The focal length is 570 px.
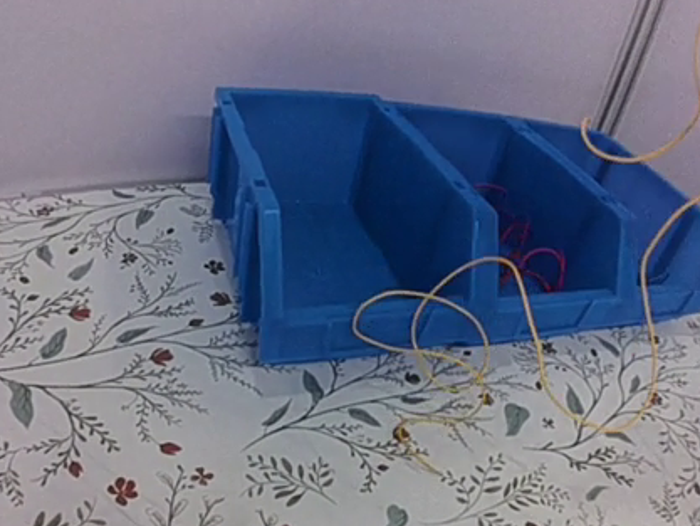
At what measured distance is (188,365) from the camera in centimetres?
36.3

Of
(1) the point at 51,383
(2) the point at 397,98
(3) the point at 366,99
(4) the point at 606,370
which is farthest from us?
(2) the point at 397,98

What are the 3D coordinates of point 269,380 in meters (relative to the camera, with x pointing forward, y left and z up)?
(0.368, 0.053, -0.077)

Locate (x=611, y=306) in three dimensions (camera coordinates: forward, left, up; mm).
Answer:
(438, -216, -34)

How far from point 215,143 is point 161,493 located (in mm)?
277

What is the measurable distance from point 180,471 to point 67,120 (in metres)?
0.364

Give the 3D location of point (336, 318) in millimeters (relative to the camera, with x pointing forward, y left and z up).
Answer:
(345, 8, -33)

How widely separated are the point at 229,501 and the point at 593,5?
74.7cm

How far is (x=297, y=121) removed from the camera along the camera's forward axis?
0.500 metres

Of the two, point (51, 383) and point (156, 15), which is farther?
point (156, 15)

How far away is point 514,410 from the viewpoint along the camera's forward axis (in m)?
0.391

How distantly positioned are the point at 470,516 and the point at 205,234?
0.319m

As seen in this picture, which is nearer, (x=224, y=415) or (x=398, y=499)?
(x=398, y=499)

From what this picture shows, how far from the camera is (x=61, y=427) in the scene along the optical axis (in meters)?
0.300

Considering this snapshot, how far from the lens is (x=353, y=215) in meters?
0.548

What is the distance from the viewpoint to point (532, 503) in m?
0.325

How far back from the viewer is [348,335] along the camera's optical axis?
1.165ft

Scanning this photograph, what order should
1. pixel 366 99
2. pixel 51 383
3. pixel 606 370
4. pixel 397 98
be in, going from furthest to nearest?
1. pixel 397 98
2. pixel 366 99
3. pixel 606 370
4. pixel 51 383

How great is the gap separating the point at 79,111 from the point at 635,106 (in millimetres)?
763

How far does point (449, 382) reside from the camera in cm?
40.2

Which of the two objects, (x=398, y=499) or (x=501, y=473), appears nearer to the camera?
(x=398, y=499)

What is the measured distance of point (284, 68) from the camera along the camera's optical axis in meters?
0.567

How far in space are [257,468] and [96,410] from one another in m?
0.105
